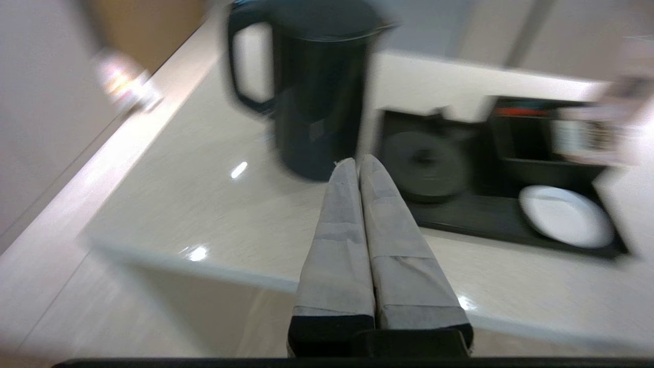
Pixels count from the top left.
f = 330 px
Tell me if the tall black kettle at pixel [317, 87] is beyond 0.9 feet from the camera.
yes
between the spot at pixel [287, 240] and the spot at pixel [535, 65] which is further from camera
That's the spot at pixel [535, 65].
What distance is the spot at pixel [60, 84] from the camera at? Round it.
Maybe 4 feet.
